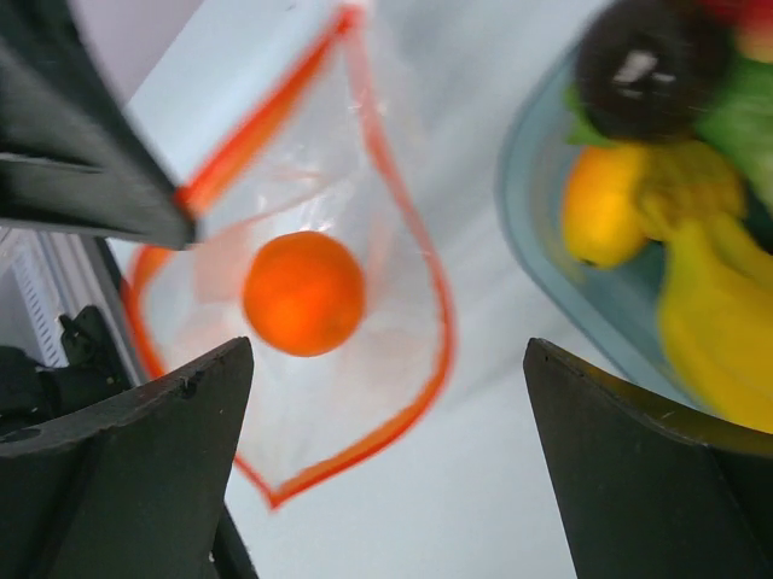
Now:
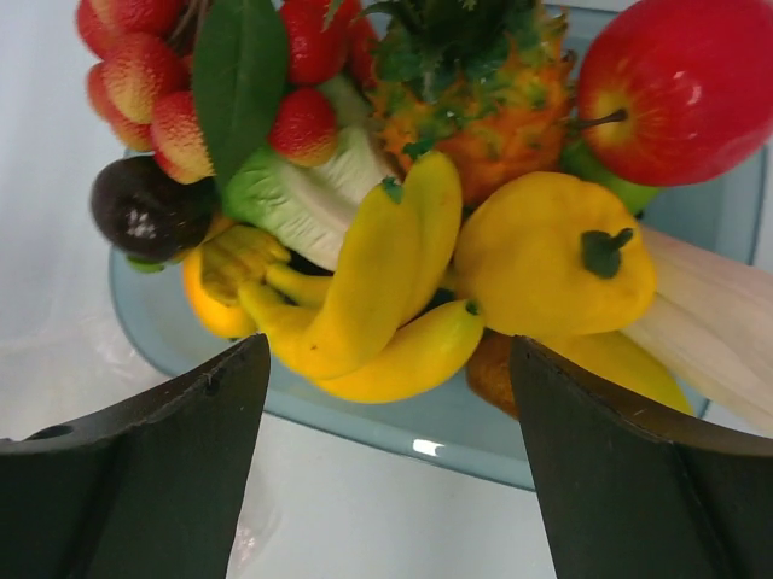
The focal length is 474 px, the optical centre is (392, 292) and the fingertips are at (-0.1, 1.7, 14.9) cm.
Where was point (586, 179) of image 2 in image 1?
out of view
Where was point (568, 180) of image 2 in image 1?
out of view
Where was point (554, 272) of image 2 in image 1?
out of view
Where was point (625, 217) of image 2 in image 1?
out of view
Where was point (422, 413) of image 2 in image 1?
out of view
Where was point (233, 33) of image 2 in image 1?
out of view
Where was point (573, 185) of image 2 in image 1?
out of view
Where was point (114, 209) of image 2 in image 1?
[618, 45]
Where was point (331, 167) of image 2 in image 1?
out of view
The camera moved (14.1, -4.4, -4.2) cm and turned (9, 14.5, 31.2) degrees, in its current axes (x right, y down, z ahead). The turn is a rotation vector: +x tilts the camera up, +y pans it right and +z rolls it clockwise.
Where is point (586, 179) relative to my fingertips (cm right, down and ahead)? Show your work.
Same point in image 1: out of view, so can't triangulate
Depth by eye ~ 24.9 cm
Right of the camera = (x - centre x) * depth / focal length = (586 - 392) * 24.9 / 474 = 10.2 cm
Down from the camera = (y - centre y) * depth / focal length = (179 - 292) * 24.9 / 474 = -5.9 cm
Offset = (right, down, depth) - fingertips = (10.2, -5.9, 24.9) - (-0.1, 1.7, 14.9) = (10.3, -7.6, 10.0) cm
If I closed now, would that point be between the fingertips? no
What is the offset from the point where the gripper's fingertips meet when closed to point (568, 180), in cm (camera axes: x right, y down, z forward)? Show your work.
Same point in image 1: out of view, so can't triangulate
Depth by eye ~ 20.0 cm
Right of the camera = (x - centre x) * depth / focal length = (568 - 392) * 20.0 / 474 = 7.4 cm
Down from the camera = (y - centre y) * depth / focal length = (180 - 292) * 20.0 / 474 = -4.7 cm
Offset = (right, down, depth) - fingertips = (7.4, -4.7, 20.0) - (-0.1, 1.7, 14.9) = (7.5, -6.4, 5.1) cm
If I closed now, would that point be between the fingertips? no
